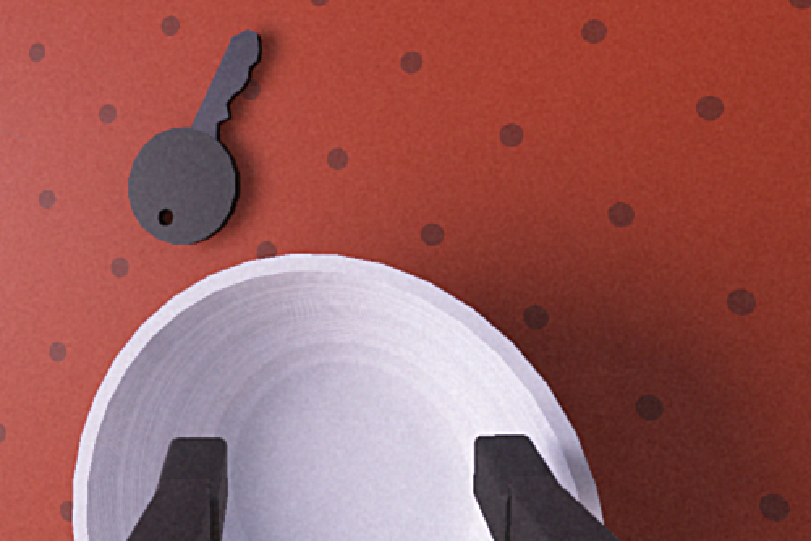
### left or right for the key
That's left.

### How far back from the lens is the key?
Around 18.2 cm.

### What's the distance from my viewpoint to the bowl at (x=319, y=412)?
Looks like 16.9 cm.

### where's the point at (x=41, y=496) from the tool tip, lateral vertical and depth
About 6.9 cm to the left, 3.6 cm down and 5.5 cm forward.

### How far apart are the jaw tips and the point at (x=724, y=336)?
Around 7.5 cm to the point at (x=724, y=336).

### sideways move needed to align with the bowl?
For the bowl: 0.4 cm to the left.

